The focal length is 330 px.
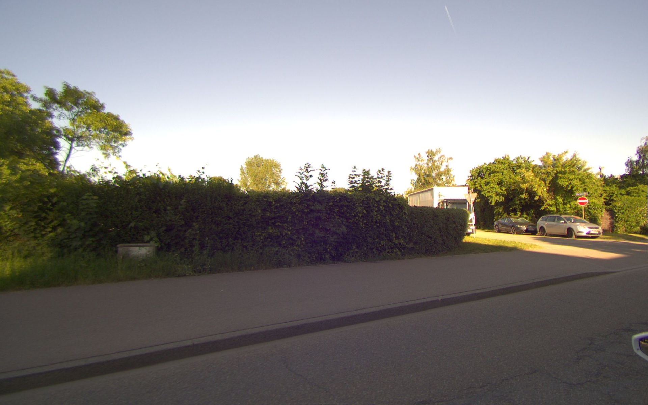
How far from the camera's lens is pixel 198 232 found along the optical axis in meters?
8.33

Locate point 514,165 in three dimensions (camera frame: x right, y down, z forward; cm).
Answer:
(1817, -364, 3211)

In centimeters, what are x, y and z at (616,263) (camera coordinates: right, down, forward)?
(885, 173, 1014)

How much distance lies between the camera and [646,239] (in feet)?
59.1

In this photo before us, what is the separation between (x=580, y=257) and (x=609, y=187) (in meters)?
46.8

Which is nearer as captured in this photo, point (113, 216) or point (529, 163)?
point (113, 216)

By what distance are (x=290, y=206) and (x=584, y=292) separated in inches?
270

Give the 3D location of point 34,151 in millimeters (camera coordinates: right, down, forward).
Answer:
(-7059, -1238, 8026)

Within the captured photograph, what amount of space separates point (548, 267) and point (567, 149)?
2303 cm

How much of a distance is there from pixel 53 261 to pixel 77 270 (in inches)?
28.6

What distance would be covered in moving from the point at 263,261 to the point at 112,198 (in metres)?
3.88

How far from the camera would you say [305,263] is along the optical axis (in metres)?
9.29

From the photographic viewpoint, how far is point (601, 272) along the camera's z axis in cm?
884

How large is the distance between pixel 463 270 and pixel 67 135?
10.8 meters

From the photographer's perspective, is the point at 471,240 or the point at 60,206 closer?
the point at 60,206

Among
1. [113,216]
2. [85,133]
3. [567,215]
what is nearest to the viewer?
[113,216]

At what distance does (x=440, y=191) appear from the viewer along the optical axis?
2432cm

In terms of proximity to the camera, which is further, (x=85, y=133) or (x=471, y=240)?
(x=471, y=240)

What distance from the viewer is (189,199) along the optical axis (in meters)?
8.31

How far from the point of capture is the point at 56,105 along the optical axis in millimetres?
9096

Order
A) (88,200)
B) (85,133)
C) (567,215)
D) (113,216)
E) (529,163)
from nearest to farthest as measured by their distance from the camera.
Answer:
(88,200), (113,216), (85,133), (567,215), (529,163)

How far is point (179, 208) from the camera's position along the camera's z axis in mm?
8110

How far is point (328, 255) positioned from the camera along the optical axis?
9.58m
